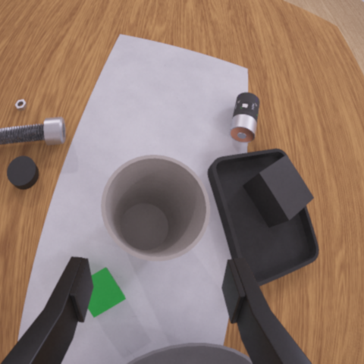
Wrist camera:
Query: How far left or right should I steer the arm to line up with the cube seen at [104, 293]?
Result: Left: 1.9in.
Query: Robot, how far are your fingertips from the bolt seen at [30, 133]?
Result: 9.1in.
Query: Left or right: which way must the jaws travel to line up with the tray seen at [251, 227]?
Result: Right.
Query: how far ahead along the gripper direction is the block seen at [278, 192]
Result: 6.0in.
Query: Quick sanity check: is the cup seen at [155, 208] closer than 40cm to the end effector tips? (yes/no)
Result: Yes.
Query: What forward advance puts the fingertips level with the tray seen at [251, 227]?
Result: 6.3in.
